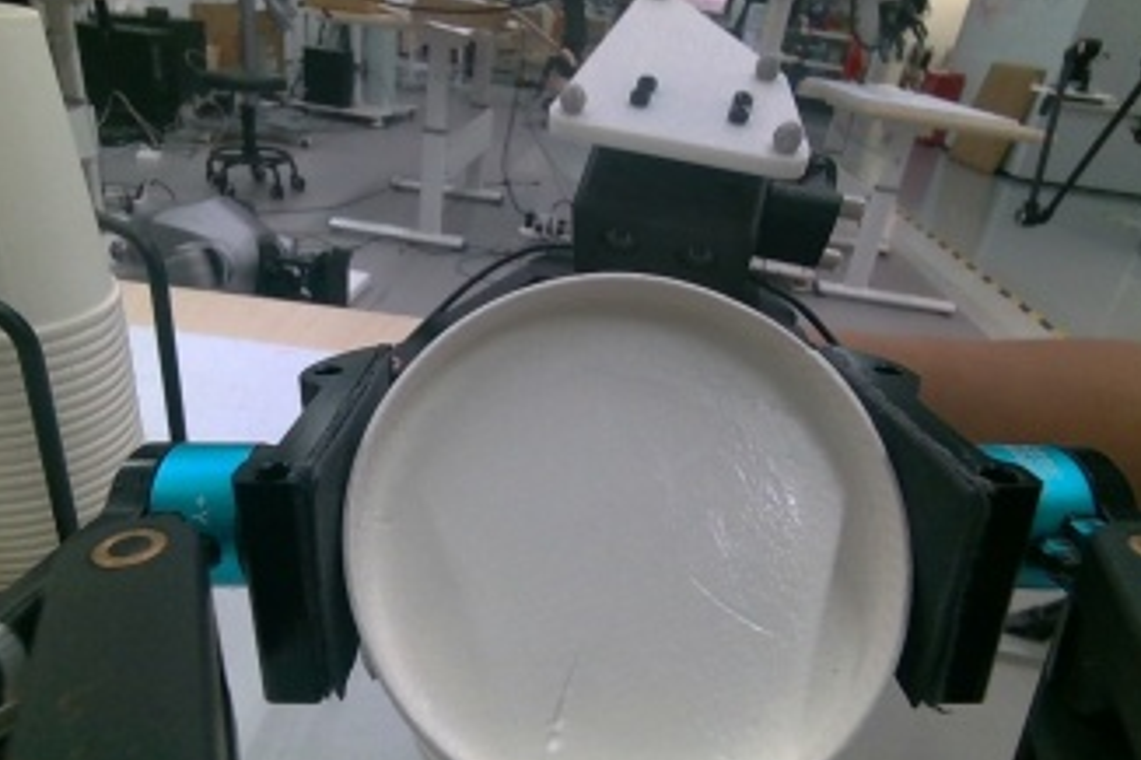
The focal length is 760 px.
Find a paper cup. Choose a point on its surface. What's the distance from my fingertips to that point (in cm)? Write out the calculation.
Where the fingertips would meet: pixel (596, 446), depth ≈ 11.4 cm
Paper cup: pixel (631, 411), depth ≈ 8.6 cm
Ahead = object depth − fingertip depth = 8.6 − 11.4 = -2.8 cm
Right of the fingertips ≈ 0.2 cm
Down from the fingertips ≈ -0.6 cm
Total distance = √(ahead² + right² + down²) = √((-2.8)² + 0.2² + (-0.6)²) = 2.9 cm
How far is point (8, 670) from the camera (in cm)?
6.4
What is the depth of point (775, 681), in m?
0.080
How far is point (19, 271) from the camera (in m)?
0.229
